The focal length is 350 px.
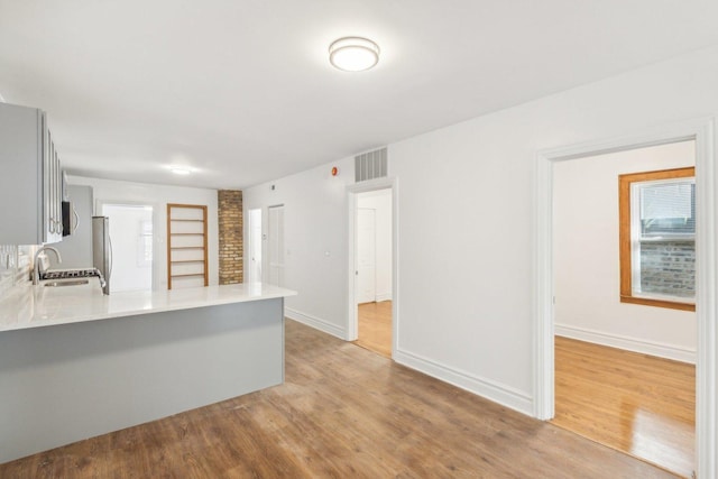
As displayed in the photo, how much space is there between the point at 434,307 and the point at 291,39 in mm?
2698

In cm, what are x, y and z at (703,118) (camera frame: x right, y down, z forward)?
(198, -69, 198)

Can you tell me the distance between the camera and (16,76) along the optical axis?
2340 mm

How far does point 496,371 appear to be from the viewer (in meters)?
3.01

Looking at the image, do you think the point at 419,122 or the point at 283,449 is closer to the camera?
the point at 283,449

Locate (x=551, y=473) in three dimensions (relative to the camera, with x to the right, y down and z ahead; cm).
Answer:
(117, 143, 211)

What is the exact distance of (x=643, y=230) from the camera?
14.0ft

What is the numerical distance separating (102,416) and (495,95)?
3.80 m

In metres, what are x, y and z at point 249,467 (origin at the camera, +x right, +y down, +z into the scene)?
(-0.69, 1.43, 2.18)

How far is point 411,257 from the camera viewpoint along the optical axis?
12.5 feet

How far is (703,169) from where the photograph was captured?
6.46ft

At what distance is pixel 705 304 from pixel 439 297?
1933mm

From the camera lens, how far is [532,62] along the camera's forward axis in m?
2.15

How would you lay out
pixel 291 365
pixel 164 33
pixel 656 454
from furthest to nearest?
1. pixel 291 365
2. pixel 656 454
3. pixel 164 33

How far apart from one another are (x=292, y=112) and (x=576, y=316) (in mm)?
4508

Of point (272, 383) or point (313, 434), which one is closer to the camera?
point (313, 434)

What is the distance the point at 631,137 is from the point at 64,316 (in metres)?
3.83

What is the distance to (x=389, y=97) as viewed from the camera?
2.69 meters

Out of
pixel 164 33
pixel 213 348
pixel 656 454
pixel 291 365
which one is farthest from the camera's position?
pixel 291 365

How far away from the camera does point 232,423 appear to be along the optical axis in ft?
8.82

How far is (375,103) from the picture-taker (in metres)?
2.82

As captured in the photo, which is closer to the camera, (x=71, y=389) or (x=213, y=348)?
(x=71, y=389)

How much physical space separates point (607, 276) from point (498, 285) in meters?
2.48
